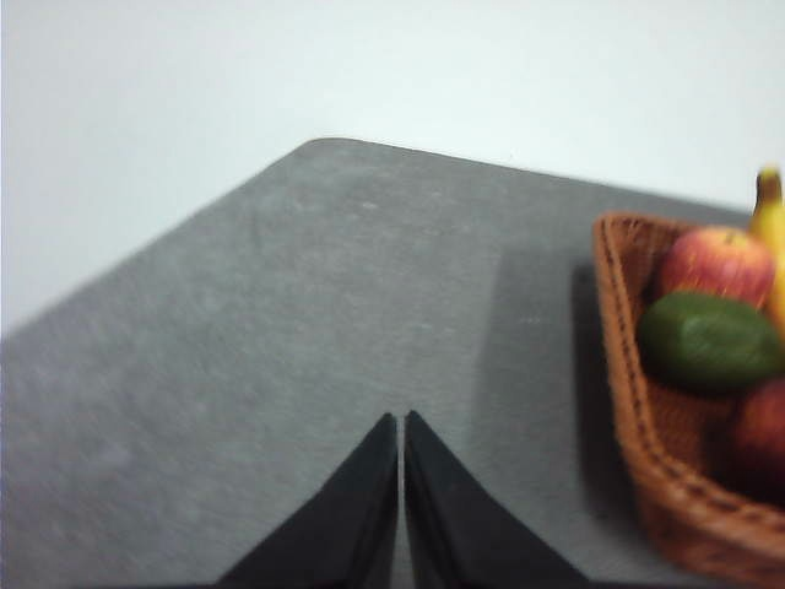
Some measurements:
tool-frame up/down offset to the wicker basket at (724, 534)	Down by 77 millimeters
the banana forward distance from tips along the tool axis	273 millimeters
finger-to-green fruit gap	248 millimeters
the red-yellow apple at (756, 448) distance from viewpoint	243 millimeters
fingertip approach offset of the wicker basket	50 millimeters
fingertip aim correction toward the red-yellow apple at (756, 448)	Right by 153 millimeters and down by 76 millimeters
the wicker basket sideways distance from gripper	Right by 112 millimeters
